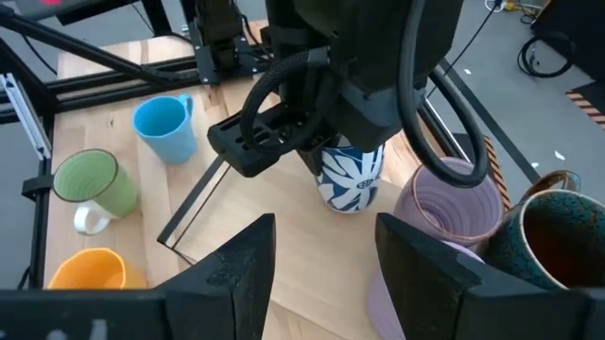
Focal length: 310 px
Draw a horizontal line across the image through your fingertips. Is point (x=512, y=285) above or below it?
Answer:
Below
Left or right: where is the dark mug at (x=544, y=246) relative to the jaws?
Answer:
right
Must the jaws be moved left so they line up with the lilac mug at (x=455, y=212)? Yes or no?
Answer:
No
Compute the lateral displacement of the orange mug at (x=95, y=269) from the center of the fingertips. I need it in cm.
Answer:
left 29.1
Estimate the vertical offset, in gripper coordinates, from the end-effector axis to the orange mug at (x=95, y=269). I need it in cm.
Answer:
down 21.7
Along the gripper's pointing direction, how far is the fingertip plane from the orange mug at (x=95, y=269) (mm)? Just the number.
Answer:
248
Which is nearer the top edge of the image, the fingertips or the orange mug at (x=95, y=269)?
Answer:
The fingertips
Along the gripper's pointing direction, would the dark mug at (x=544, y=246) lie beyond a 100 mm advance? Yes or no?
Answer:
Yes
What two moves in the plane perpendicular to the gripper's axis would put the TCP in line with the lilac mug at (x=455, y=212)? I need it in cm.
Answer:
right 16.2 and down 10.7
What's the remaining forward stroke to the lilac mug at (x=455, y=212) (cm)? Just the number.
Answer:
20.7
